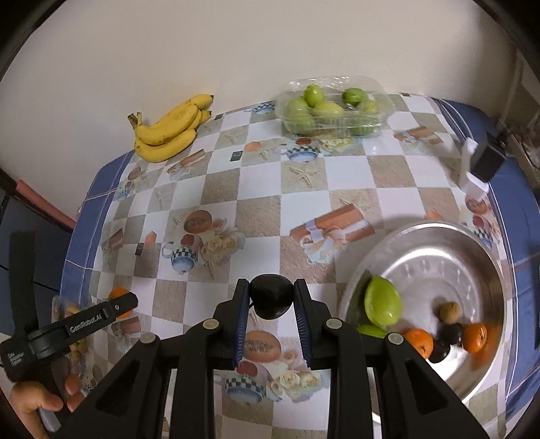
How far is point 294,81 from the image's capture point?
32.0cm

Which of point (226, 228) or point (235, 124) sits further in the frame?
point (235, 124)

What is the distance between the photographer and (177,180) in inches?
14.40

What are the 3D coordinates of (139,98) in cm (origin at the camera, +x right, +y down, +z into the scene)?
(-32.6, -33.6, 36.6)

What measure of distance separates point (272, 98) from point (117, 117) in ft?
1.440

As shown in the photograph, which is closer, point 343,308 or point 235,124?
point 343,308

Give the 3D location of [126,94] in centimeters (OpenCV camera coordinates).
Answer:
(-36.5, -35.2, 34.4)

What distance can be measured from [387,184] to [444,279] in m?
0.150

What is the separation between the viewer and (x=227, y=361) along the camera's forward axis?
2.47 inches

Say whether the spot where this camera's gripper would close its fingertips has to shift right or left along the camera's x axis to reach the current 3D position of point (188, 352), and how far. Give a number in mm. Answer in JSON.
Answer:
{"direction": "left", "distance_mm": 28}

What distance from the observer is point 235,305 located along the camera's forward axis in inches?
3.55

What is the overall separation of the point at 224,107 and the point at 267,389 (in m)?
0.537

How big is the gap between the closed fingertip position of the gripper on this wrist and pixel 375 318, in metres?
0.121

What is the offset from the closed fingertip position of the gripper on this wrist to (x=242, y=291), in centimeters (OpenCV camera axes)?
(-1.5, -0.6, -2.5)

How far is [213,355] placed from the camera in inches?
2.47

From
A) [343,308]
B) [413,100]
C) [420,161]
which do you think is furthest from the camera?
[413,100]

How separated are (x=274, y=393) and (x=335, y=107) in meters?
0.421

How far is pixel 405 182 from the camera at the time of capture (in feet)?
0.796

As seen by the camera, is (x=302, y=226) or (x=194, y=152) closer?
(x=302, y=226)

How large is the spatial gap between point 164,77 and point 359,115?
1.378 feet

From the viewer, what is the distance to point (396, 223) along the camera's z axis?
0.743ft

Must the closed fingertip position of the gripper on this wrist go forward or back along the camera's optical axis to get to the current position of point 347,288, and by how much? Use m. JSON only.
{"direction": "forward", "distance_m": 0.059}

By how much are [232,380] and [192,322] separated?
0.095 m

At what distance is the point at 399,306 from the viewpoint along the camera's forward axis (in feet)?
0.548

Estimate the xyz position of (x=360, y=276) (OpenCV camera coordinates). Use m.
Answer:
(0.091, 0.044, 0.189)

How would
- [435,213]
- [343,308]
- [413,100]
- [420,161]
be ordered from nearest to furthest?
1. [343,308]
2. [435,213]
3. [420,161]
4. [413,100]

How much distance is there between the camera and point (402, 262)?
0.205 metres
